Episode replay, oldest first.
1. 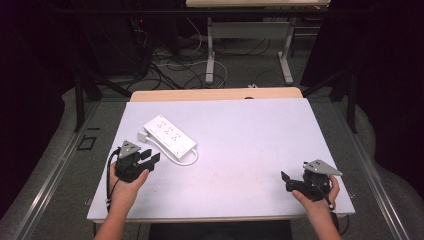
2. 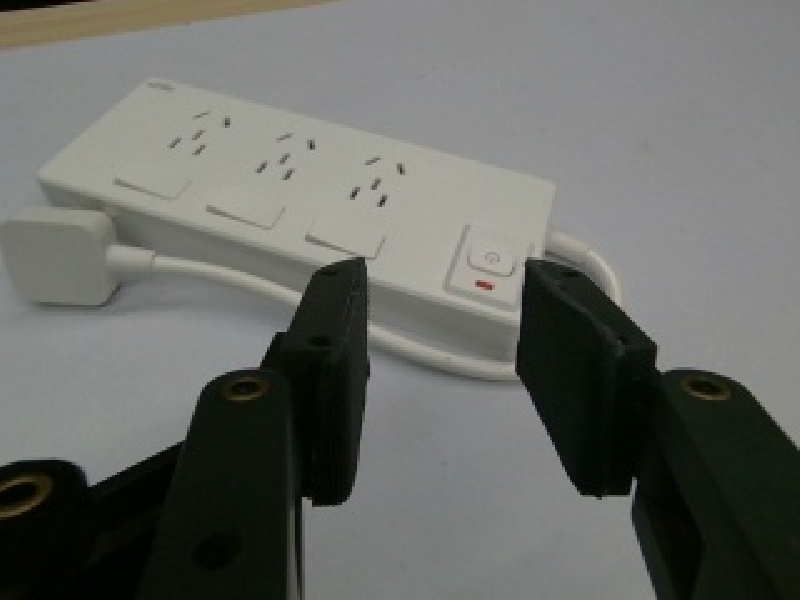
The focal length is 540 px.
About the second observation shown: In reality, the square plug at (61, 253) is thirty-seven millimetres wide.
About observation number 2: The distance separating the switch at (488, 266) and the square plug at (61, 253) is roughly one hundred sixty-one millimetres.
